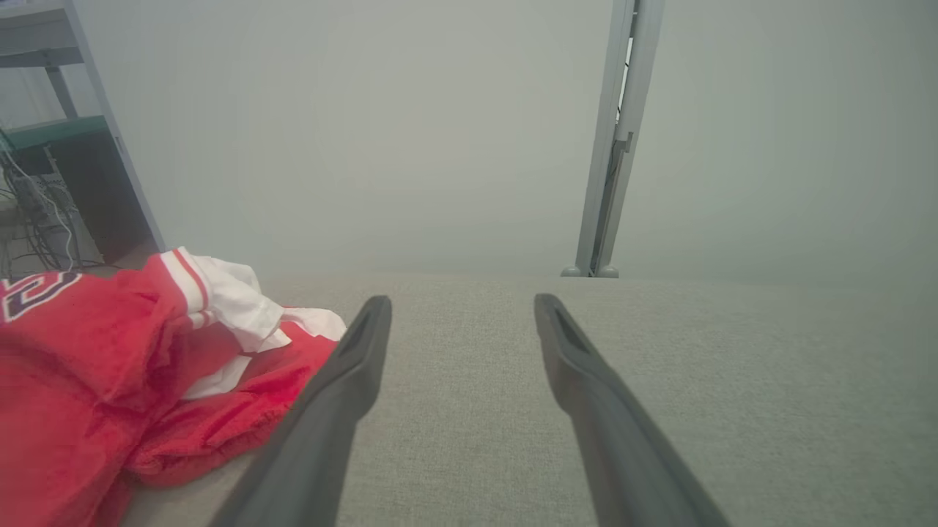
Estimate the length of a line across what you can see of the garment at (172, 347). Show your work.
True span ≈ 14.6 cm
Edges: (172, 251), (172, 483)
Span in the image = 483 - 251 = 232 px
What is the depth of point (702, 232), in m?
0.68
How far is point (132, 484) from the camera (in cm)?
20.5
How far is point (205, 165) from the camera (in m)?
0.74
